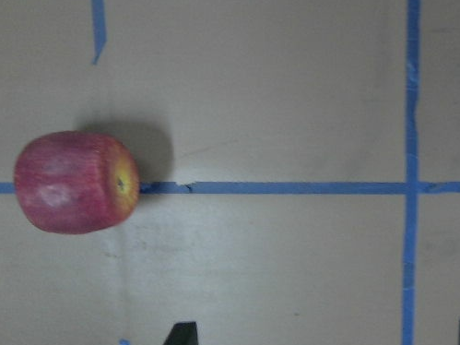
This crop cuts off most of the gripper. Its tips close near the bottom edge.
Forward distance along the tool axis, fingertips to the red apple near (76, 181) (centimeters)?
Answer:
The red apple near (76, 181): 13.0 centimeters.
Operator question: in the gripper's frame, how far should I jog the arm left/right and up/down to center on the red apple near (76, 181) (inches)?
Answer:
Move 6.2 inches left and 1.5 inches up.
